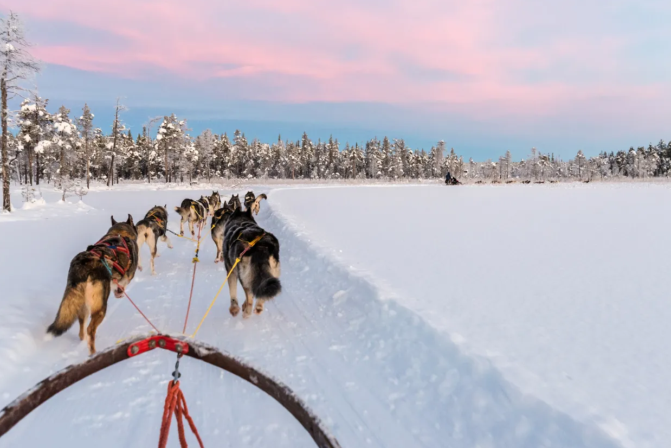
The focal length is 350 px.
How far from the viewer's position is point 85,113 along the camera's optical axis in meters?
57.7

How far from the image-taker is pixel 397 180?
69.7 metres

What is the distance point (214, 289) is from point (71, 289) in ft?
9.75

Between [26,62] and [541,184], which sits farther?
[541,184]

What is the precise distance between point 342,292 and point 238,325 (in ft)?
5.75

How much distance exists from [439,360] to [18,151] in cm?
6620

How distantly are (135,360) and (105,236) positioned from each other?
9.71 ft

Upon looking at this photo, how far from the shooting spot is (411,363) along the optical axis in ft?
12.5

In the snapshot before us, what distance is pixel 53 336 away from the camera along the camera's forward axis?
4030 millimetres

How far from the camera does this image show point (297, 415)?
164 centimetres

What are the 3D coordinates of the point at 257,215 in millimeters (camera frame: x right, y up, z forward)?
(-3680, 426, 16442)

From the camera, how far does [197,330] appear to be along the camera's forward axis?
15.5 feet

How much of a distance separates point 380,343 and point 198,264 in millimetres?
5931

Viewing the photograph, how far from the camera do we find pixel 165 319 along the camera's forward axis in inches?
211

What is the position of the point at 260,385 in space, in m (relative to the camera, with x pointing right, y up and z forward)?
(-0.37, -0.80, 1.73)

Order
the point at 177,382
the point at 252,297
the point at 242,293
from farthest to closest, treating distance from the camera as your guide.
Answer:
the point at 242,293
the point at 252,297
the point at 177,382

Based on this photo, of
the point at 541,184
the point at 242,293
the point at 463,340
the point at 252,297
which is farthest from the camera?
the point at 541,184

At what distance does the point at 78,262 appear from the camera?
410 cm

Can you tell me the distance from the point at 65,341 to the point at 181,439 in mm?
3833

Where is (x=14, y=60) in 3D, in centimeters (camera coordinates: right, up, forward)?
(-1693, 861, 1837)

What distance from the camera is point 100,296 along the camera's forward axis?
4206 mm

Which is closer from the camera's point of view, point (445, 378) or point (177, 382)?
point (177, 382)

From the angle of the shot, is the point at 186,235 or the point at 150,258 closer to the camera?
the point at 150,258
